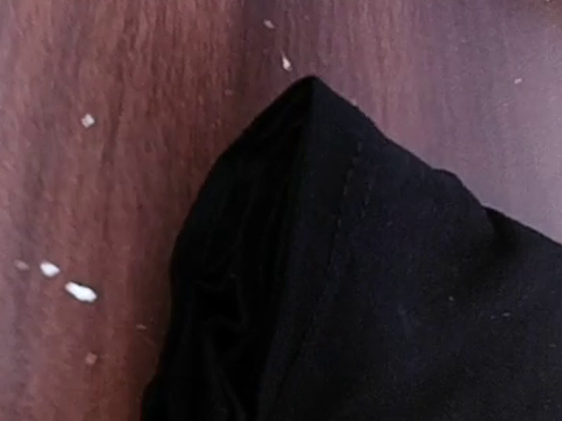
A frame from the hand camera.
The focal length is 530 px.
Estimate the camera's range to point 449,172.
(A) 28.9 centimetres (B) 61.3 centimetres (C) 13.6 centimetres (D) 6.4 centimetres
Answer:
C
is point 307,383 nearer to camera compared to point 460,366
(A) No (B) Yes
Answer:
B
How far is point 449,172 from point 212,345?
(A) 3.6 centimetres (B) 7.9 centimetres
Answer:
B
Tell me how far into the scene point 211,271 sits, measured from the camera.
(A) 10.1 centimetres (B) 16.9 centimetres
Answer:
A
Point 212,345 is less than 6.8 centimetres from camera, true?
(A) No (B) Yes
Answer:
A
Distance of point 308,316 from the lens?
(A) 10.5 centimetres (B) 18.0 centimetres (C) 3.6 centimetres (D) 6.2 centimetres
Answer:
A
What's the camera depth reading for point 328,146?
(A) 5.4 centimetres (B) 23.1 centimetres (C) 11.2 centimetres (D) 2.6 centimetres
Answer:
C
